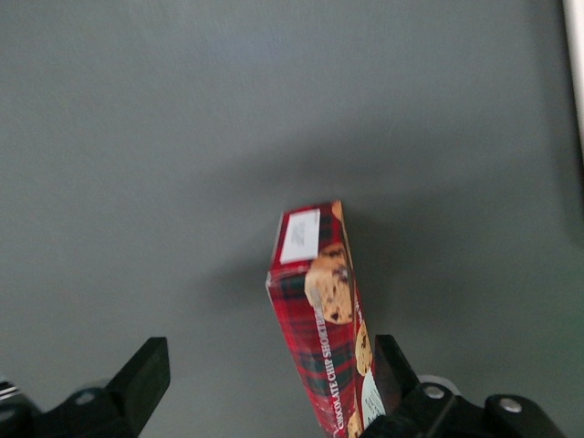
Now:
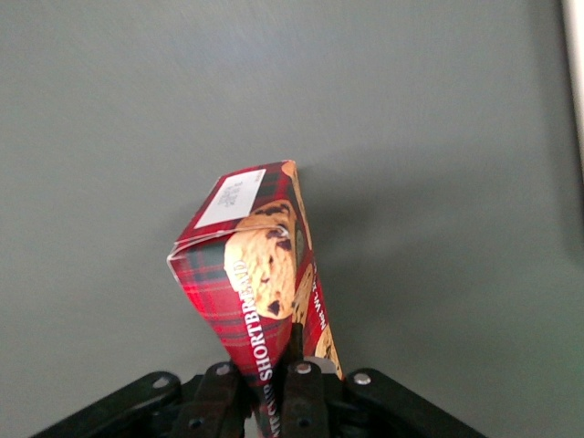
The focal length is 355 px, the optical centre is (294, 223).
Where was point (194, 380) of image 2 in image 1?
on the gripper
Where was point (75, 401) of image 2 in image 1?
hidden
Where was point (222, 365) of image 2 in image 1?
on the gripper
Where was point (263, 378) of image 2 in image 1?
moved
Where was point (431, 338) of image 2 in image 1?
[433, 320]
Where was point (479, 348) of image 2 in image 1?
[475, 325]
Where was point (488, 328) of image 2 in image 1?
[482, 310]
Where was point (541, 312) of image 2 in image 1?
[528, 295]
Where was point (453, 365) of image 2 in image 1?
[453, 340]
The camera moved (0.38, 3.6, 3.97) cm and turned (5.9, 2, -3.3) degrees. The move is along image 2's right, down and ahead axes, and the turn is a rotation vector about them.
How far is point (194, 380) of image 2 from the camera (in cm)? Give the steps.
Match in image 1: it moves with the camera, so can't triangulate
Estimated depth ~ 12.0 cm
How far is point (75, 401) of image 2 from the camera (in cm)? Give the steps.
Match in image 1: hidden, so can't triangulate
Estimated depth ~ 26.1 cm
